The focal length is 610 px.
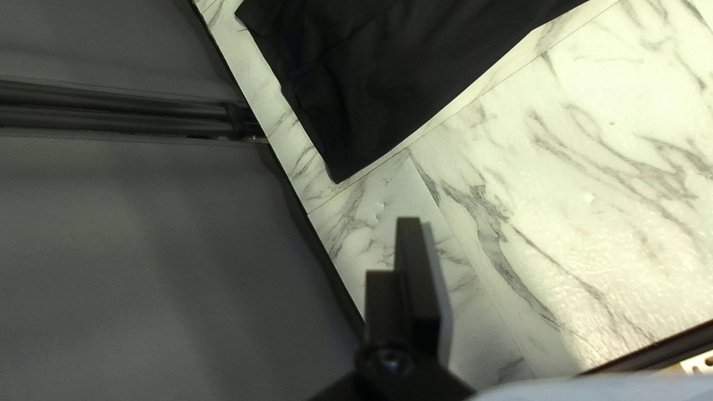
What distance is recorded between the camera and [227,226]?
68.9cm

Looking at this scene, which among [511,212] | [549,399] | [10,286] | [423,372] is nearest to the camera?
[549,399]

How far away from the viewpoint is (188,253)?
619 mm

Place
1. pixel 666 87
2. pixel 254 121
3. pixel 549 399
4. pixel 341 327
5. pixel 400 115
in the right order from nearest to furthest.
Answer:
1. pixel 549 399
2. pixel 666 87
3. pixel 400 115
4. pixel 341 327
5. pixel 254 121

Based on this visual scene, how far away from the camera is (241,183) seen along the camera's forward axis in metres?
0.754

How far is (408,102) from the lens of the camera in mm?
702

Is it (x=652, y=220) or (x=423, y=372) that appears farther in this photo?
(x=652, y=220)

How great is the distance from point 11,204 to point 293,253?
34.1 cm

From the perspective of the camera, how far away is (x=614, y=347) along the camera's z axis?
623mm

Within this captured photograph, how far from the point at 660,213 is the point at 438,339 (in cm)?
56.6

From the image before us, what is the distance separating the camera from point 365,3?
0.727 meters

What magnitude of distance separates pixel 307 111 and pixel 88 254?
0.332 metres

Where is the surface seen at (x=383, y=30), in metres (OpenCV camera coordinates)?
(0.030, -0.191, 0.715)

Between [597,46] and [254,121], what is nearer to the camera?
[597,46]

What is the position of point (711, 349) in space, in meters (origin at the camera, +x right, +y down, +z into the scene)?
(0.333, 0.141, 0.577)

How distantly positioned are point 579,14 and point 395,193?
0.871ft

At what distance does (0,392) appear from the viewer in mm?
406

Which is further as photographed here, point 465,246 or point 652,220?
point 465,246

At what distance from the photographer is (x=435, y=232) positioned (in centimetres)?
70.5

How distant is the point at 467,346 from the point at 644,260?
0.682ft

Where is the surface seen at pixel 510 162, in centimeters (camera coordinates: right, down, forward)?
(16.4, -4.0, 66.4)

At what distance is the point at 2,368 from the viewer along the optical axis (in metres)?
0.415

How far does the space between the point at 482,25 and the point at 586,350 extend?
35.5 centimetres
